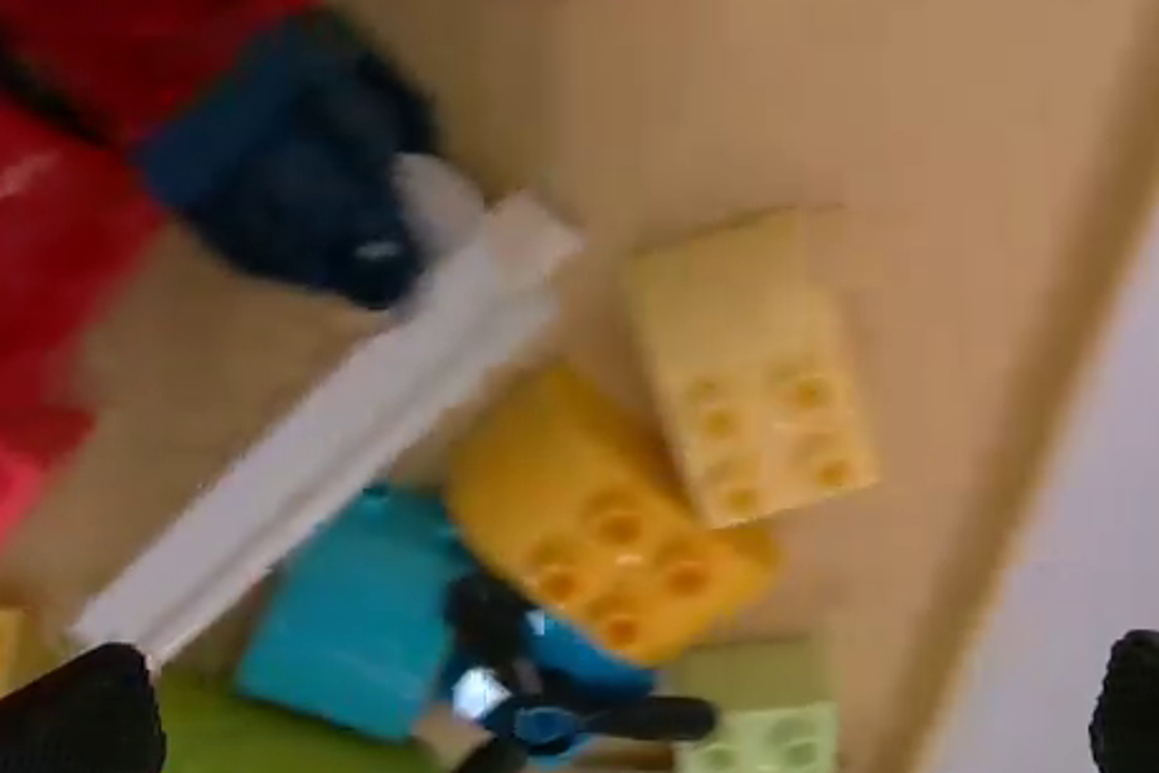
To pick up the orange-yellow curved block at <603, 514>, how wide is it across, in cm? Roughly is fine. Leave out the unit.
3

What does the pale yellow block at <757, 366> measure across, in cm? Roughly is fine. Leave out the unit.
3

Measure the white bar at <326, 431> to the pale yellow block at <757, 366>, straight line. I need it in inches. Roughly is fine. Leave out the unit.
3

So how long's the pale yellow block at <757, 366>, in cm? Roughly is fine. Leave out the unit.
5

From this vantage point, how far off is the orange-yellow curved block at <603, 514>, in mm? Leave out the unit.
174

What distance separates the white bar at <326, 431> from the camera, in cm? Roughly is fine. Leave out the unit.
14

